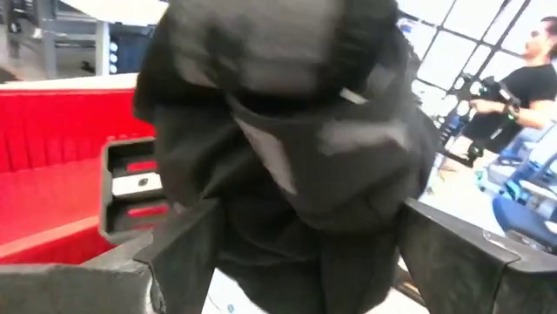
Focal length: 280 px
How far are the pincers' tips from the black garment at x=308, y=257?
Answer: 0.7 inches
